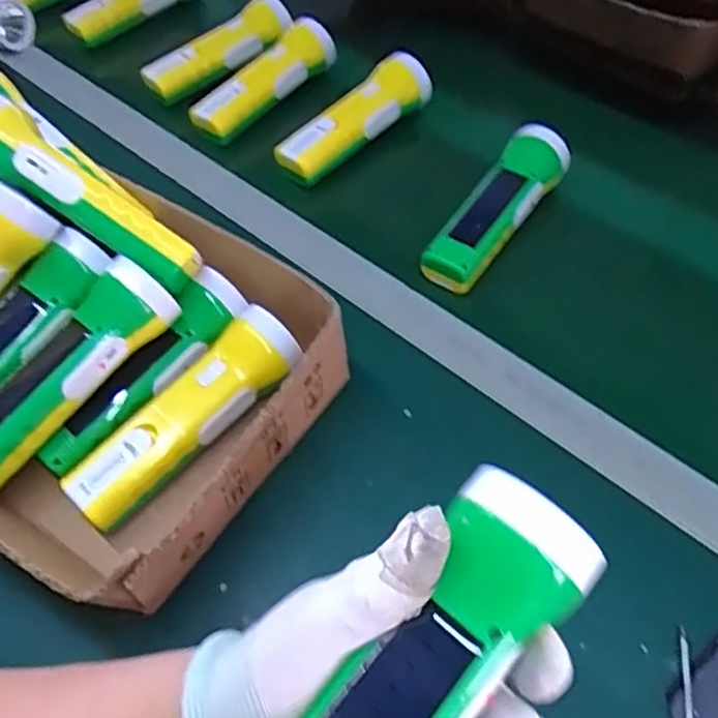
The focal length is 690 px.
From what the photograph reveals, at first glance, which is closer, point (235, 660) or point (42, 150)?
point (235, 660)

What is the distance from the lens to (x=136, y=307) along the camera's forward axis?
0.44 metres

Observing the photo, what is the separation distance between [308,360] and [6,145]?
0.24 m

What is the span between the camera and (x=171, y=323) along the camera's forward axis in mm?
458

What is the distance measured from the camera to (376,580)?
220 mm

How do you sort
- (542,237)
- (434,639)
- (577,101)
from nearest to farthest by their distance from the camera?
1. (434,639)
2. (542,237)
3. (577,101)

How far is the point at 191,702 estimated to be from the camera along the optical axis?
25.2 cm

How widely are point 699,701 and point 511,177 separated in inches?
15.81

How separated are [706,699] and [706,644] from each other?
0.098ft

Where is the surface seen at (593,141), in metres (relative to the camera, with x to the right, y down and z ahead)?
(0.258, -0.240, 0.756)

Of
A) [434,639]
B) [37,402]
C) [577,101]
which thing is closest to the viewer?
[434,639]

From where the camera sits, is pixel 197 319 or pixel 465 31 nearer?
pixel 197 319

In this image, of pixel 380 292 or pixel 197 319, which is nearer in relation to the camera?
pixel 197 319

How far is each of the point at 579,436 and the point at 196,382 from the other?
0.25 metres

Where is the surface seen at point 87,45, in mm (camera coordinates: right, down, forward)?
(-324, -374, 820)

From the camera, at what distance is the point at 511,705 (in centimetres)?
23.5

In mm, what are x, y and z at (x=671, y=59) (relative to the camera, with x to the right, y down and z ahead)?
(307, -294, 674)

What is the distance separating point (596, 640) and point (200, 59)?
65.7cm

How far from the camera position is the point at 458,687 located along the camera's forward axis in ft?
0.72

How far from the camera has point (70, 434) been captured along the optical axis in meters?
0.43

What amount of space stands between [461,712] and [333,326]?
25.3cm

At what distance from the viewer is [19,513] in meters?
0.43

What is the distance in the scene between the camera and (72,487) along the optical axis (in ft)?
1.34
